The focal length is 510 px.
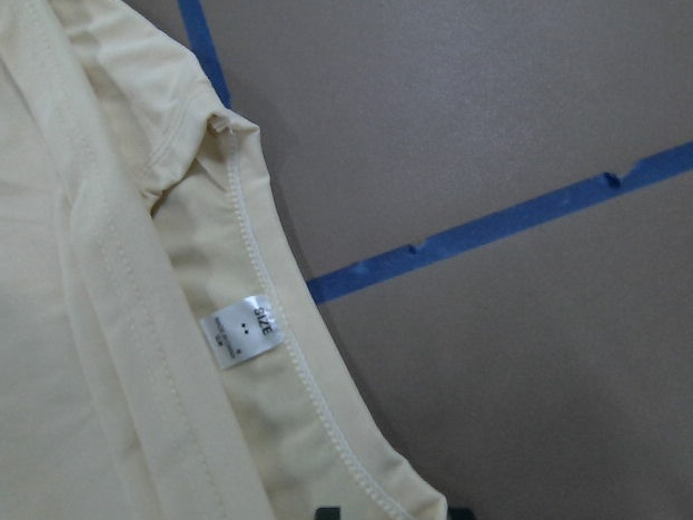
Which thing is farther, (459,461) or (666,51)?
(666,51)

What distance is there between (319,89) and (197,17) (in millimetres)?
71

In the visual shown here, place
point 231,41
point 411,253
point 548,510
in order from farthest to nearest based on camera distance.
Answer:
point 231,41 → point 411,253 → point 548,510

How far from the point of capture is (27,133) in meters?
0.233

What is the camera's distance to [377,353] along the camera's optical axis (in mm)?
181

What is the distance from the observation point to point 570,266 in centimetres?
17.8

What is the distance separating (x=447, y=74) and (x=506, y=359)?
112 mm

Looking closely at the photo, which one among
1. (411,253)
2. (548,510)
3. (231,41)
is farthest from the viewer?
(231,41)

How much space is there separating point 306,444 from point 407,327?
5.3 cm

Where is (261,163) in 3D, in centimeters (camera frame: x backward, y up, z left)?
(-20.6, 3.9, 3.4)

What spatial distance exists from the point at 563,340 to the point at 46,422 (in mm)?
192

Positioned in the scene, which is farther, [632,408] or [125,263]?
[125,263]

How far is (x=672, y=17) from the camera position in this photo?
0.195 m

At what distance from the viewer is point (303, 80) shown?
0.214m

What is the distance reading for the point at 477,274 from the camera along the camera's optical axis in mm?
183

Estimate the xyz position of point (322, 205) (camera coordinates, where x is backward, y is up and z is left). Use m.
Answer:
(-0.199, 0.021, 0.009)

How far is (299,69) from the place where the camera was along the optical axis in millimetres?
215

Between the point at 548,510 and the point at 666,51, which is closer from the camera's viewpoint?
the point at 548,510

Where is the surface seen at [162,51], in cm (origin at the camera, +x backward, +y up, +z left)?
(-22.5, 9.1, 8.0)

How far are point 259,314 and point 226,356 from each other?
0.019 metres

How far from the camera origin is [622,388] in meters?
0.165

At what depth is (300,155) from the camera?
0.674 feet

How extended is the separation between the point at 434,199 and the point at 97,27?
176mm
